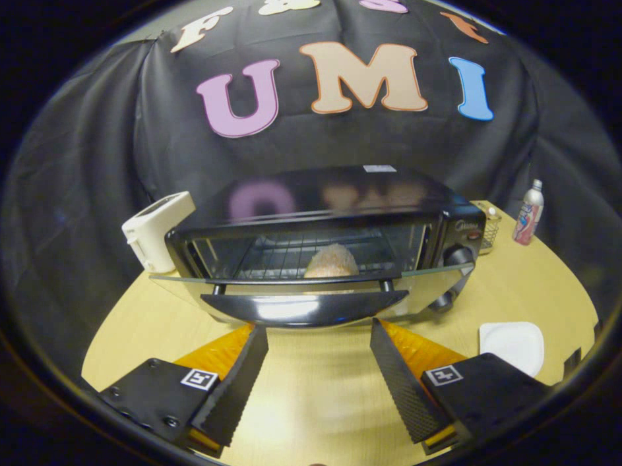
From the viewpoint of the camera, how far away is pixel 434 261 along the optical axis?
0.588 ft

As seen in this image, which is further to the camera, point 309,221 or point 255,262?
point 255,262

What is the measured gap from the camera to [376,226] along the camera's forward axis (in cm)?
16.7

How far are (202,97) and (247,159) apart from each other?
33.5 centimetres

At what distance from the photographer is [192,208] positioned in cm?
55.7

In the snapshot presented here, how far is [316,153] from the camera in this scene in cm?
61.3

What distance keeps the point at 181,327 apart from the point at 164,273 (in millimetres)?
205

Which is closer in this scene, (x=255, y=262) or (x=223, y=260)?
(x=223, y=260)

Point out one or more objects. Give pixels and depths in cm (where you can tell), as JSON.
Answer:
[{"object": "food", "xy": [330, 263], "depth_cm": 21.0}, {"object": "counter", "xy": [317, 391], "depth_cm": 18.4}, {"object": "bottle", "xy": [528, 213]}, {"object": "glass door", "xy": [290, 291]}, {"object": "white plate", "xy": [512, 345]}, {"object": "toaster oven", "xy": [324, 226], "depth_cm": 16.8}]

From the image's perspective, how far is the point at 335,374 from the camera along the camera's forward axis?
0.664 feet

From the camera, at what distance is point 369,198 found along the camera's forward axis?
0.19 meters

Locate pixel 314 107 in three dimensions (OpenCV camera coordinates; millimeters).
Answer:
(6, -414, 524)

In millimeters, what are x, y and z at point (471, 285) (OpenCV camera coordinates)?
(282, 103, 295)

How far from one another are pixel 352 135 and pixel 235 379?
654mm

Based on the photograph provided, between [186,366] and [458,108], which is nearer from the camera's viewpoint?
[186,366]

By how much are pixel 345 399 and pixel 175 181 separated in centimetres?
91.2

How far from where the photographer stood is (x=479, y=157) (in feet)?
1.74

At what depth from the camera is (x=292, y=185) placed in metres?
0.27
